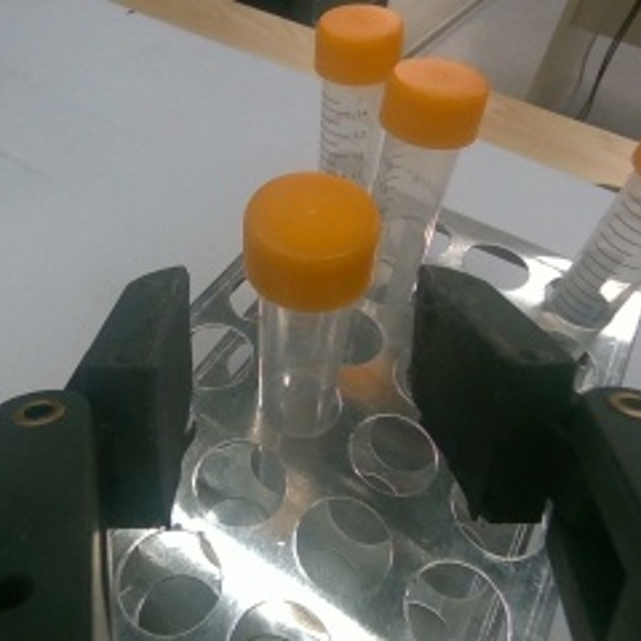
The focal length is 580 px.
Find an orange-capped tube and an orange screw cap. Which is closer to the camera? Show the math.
Orange-capped tube: pixel (311, 225), depth ≈ 8.5 cm
Orange screw cap: pixel (359, 28), depth ≈ 13.5 cm
Depths: 8.5 < 13.5
Answer: orange-capped tube
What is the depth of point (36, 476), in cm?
6.1
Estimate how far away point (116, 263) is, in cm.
26.1
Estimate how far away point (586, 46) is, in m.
1.337
